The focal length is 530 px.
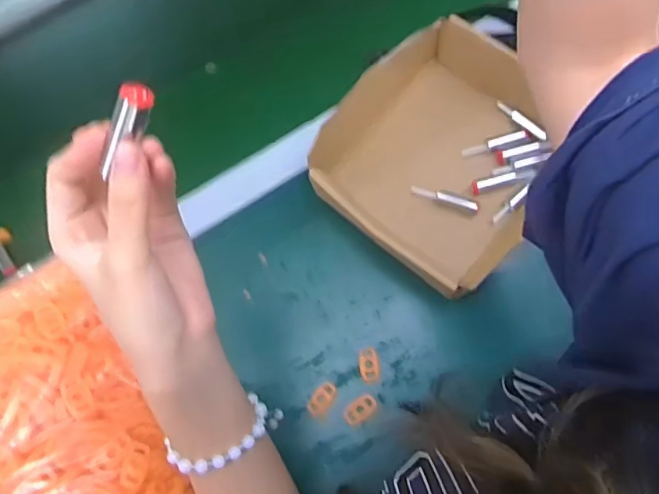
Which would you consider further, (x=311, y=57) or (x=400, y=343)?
(x=311, y=57)

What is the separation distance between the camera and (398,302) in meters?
0.516

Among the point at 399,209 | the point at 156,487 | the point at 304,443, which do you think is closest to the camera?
the point at 156,487

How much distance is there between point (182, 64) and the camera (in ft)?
3.074

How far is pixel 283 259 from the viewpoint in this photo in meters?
0.528

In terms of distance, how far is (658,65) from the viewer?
246 mm

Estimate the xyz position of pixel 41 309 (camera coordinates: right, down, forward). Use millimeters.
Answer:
(-222, 48, 412)

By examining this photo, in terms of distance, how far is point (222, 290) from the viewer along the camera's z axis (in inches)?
20.32

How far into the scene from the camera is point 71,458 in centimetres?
37.7

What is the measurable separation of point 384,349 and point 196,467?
222 millimetres

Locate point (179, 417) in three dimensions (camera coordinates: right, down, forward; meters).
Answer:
(-0.084, 0.096, 0.301)

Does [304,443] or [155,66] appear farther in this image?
[155,66]

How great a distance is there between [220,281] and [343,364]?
14.3 cm

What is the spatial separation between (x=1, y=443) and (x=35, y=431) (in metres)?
0.022

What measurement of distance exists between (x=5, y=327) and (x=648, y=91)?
0.446m

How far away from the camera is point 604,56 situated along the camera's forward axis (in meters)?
0.254

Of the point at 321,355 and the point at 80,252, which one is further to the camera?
the point at 321,355

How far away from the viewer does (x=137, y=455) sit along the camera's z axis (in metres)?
0.394

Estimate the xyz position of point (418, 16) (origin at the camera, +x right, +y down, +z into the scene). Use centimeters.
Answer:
(14.7, -38.2, 88.5)

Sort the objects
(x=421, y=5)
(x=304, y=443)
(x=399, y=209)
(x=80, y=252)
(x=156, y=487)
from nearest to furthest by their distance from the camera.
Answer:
1. (x=80, y=252)
2. (x=156, y=487)
3. (x=304, y=443)
4. (x=399, y=209)
5. (x=421, y=5)

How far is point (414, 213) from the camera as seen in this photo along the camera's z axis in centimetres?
53.9

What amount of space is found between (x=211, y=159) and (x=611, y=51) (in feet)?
2.722

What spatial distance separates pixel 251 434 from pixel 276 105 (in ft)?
2.417
